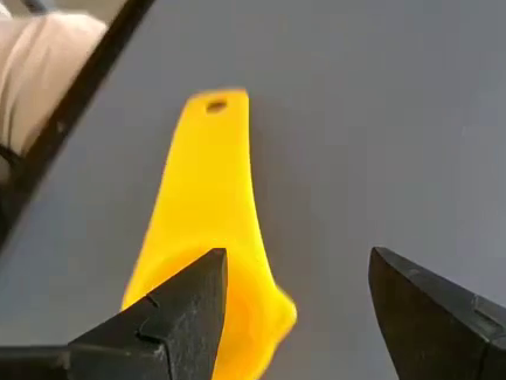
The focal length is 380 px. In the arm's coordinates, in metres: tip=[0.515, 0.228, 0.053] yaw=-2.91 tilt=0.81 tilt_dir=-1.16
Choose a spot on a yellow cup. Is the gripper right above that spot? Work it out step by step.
Yellow cup: pixel (207, 235)
Going straight down, the gripper lands at: (312, 282)
Error right in the picture ≈ -0.026 m
Error up in the picture ≈ 0.008 m
Picture right, in the arm's axes = (cos(yaw), sin(yaw)) = (cos(-2.91), sin(-2.91)) = (-0.973, -0.230)
Picture up, in the arm's axes = (-sin(yaw), cos(yaw)) = (0.230, -0.973)
Move = error right · picture right + error up · picture up = -0.026 · (-0.973, -0.230) + 0.008 · (0.230, -0.973) = (0.027, -0.002) m
Goal = tip + move = (0.515, 0.228) + (0.027, -0.002) = (0.542, 0.226) m
Distance to move = √(0.027² + (-0.002)²) = 0.027 m
Lined up (within 0.02 m)? 0.027 ≥ 0.02, so no
